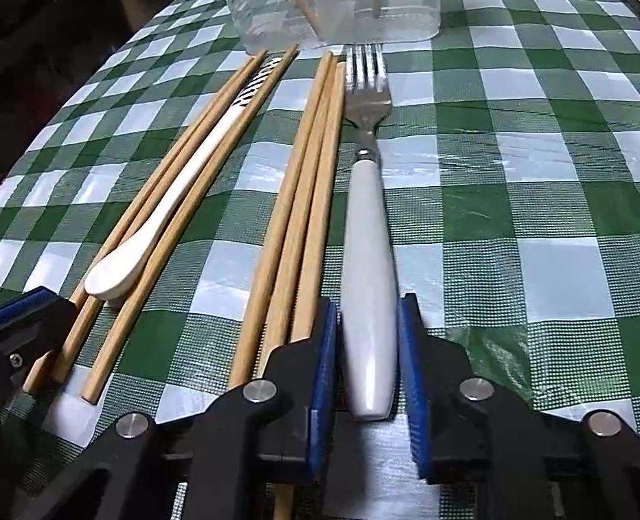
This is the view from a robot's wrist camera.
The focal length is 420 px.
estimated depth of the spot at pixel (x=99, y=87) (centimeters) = 31.2
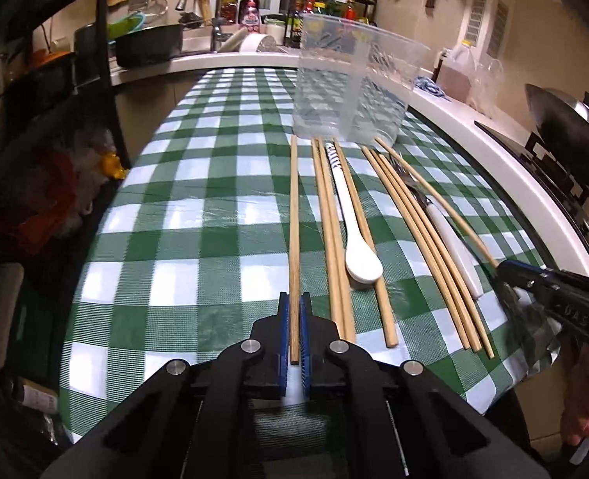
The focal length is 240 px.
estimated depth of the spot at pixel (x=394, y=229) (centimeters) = 18.1
